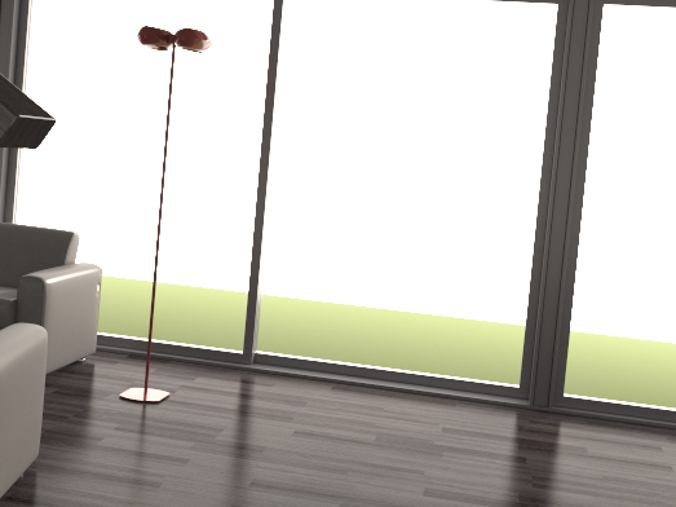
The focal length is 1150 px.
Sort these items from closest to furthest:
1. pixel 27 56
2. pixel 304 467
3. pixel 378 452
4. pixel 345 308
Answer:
pixel 304 467
pixel 378 452
pixel 27 56
pixel 345 308

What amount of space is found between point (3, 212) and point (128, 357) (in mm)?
1189

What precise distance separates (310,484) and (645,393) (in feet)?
10.8

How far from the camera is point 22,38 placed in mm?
6656

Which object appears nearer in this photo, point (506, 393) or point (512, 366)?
point (506, 393)

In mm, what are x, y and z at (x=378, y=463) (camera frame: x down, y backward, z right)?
(869, -4834, 160)

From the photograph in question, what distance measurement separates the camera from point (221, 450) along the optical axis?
4.75m

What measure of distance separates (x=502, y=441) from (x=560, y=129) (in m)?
1.72

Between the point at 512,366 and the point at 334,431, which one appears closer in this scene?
the point at 334,431

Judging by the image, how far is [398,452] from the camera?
16.6ft

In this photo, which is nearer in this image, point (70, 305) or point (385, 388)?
point (70, 305)

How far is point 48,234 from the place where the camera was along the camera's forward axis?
20.5 feet

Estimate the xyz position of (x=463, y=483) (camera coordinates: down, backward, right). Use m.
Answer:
(0.91, -4.69, 0.49)

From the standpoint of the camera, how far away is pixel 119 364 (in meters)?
6.30

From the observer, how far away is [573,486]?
4.82 metres

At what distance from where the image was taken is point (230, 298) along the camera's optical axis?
9506 millimetres

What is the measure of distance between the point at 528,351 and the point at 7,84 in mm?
5794

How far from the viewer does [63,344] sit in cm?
584

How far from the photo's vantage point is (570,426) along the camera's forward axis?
235 inches

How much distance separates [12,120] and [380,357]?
22.0 ft

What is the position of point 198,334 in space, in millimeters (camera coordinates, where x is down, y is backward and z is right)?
(535, -7554, -925)

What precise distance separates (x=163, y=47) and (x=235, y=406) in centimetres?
180

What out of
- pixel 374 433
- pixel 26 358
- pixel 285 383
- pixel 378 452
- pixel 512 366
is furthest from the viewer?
pixel 512 366
